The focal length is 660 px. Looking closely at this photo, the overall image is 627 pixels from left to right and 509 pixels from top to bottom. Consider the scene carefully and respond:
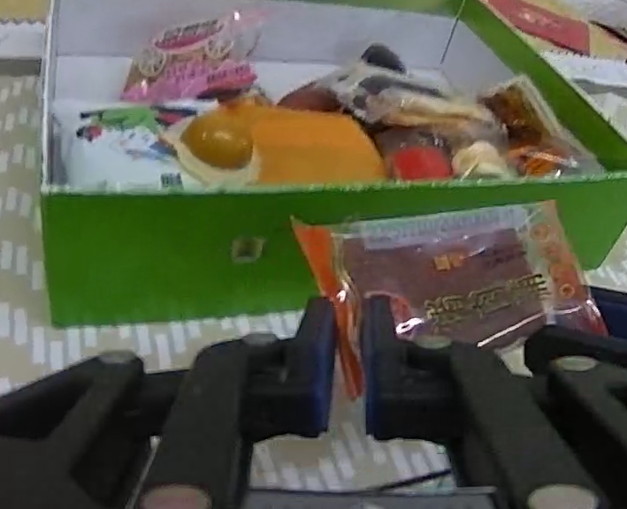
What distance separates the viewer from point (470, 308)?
16.6 cm

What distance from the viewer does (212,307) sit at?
25.6cm

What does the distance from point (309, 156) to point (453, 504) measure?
0.23 meters

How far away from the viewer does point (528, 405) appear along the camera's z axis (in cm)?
8.2

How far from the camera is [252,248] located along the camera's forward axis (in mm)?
238

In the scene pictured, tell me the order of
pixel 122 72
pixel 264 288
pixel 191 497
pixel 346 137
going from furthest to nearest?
1. pixel 122 72
2. pixel 346 137
3. pixel 264 288
4. pixel 191 497

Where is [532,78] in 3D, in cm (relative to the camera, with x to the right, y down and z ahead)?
(13.3, -10.5, 37.4)

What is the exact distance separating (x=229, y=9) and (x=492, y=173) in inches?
7.81

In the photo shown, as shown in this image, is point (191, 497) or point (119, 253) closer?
point (191, 497)

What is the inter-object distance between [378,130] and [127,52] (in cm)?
17.3

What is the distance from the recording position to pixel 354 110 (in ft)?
1.01

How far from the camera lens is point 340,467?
0.23 m

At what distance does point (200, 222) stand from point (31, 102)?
179mm

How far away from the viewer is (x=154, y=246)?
0.22 m

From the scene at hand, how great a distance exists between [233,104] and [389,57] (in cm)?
13.8

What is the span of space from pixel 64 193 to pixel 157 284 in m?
0.06

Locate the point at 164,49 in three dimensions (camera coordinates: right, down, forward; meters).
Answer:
(-0.081, -0.107, 0.332)

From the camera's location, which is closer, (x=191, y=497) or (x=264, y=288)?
(x=191, y=497)

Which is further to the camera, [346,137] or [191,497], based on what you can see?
[346,137]

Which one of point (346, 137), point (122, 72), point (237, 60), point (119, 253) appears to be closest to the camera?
point (119, 253)

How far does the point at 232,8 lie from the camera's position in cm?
38.2

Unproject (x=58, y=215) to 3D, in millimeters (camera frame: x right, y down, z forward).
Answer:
(-81, -10, 200)

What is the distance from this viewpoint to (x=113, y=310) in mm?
241
